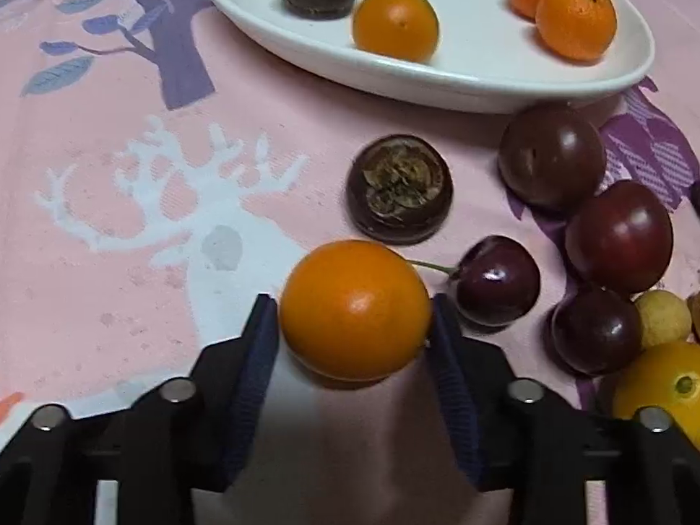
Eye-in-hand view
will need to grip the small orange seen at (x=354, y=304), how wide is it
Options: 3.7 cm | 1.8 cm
3.7 cm
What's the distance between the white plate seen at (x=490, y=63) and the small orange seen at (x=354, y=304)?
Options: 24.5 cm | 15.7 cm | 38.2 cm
15.7 cm
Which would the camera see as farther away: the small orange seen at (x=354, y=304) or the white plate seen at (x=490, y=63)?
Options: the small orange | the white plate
the white plate
